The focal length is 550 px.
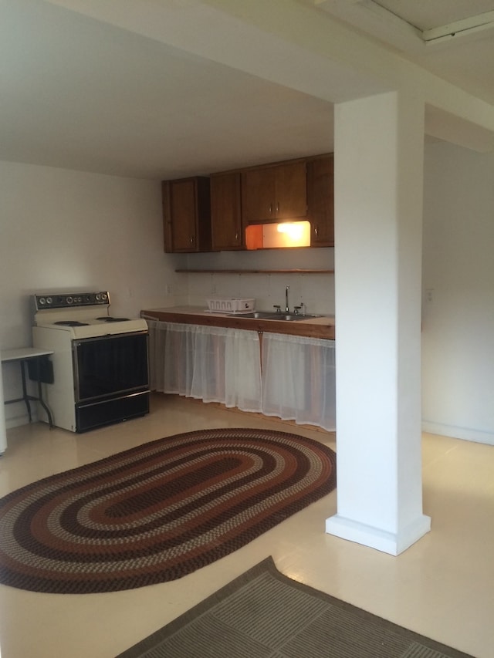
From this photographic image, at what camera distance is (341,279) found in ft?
8.59

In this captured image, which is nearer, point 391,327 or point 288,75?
point 288,75

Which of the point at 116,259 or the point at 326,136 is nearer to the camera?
the point at 326,136

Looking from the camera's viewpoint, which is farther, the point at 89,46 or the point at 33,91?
the point at 33,91

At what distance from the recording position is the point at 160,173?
5.25m

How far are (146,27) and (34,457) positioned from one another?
10.5 feet

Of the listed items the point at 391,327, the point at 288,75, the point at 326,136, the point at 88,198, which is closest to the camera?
the point at 288,75

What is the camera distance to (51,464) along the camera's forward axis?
12.5ft

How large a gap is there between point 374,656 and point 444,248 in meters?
2.97

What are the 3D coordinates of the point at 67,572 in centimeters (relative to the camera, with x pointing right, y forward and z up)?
(-81, 251, -111)

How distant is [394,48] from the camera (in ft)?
7.54

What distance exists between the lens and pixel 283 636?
205 centimetres

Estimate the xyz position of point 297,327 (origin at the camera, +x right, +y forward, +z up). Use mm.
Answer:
(399, 4375, 12)

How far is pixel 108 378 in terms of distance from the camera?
4645mm

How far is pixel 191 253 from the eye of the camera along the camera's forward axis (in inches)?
234

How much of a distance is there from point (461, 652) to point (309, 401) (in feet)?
8.39

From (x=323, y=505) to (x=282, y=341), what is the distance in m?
1.68

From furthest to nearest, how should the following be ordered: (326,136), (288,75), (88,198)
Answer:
(88,198)
(326,136)
(288,75)

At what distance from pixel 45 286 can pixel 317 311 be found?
2410 millimetres

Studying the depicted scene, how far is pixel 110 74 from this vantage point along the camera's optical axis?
2.54 meters

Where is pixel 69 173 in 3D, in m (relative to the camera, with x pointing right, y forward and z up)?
(-1.58, 4.93, 1.39)

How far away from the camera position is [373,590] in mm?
2301

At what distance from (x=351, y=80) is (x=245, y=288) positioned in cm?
341
